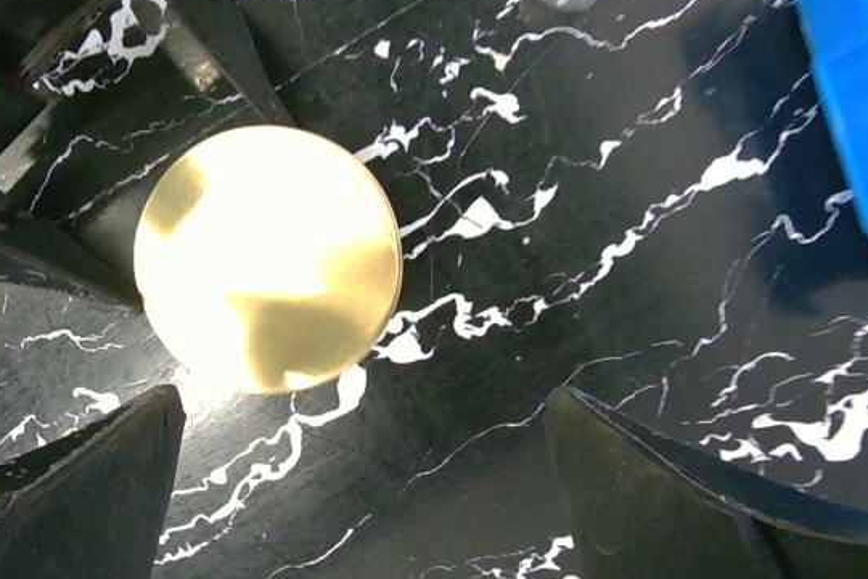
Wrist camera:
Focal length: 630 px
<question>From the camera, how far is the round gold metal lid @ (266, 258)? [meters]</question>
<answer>0.194 m.</answer>
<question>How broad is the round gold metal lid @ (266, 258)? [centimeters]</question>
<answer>8.2 cm.</answer>
